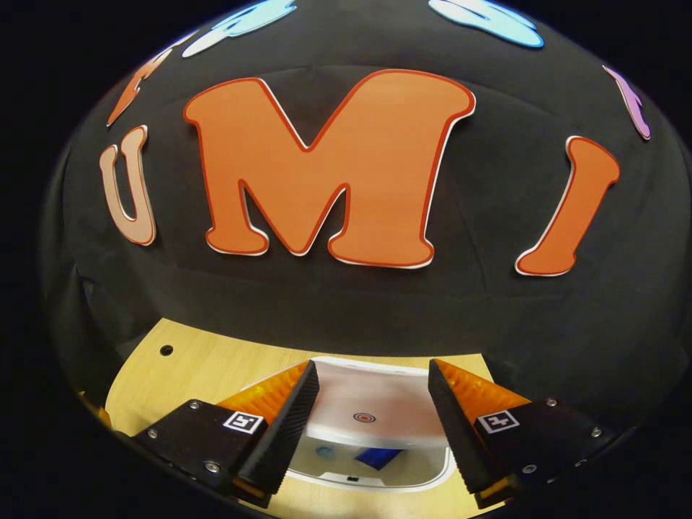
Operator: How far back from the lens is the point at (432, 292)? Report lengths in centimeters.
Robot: 34.5 cm.
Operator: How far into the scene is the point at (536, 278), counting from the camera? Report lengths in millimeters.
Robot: 306 mm.
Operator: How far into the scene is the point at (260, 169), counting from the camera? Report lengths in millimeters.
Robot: 238 mm.
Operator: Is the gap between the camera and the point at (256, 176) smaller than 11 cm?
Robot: No.
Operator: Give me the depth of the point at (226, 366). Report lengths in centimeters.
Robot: 48.1 cm.
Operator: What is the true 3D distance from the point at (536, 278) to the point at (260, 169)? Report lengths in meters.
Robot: 0.466 m.
